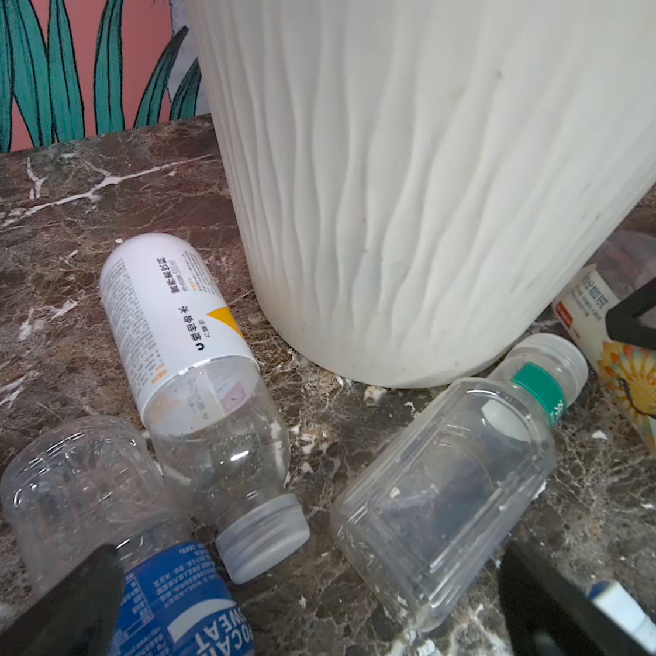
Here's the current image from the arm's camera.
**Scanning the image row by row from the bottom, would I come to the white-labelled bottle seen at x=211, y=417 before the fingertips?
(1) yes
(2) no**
(2) no

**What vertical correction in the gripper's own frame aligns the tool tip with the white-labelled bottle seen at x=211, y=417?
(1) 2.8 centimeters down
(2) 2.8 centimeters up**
(1) 2.8 centimeters down

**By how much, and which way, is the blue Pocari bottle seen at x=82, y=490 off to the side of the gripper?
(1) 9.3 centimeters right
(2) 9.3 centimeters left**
(2) 9.3 centimeters left

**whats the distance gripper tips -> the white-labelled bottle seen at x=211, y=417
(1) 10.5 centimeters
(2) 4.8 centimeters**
(1) 10.5 centimeters

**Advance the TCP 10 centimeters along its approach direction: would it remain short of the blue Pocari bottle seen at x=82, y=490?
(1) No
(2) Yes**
(1) No

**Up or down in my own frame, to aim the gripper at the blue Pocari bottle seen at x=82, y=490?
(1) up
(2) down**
(2) down

